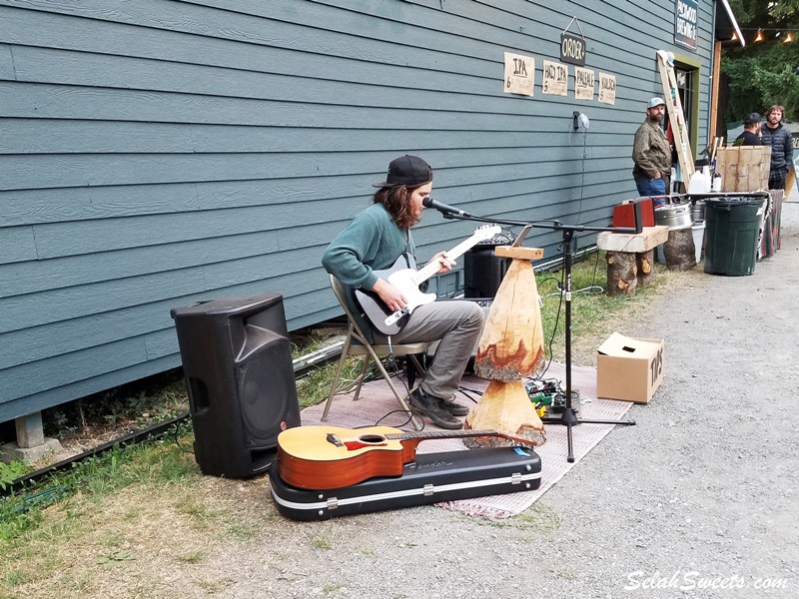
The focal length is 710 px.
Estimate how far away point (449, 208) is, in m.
3.377
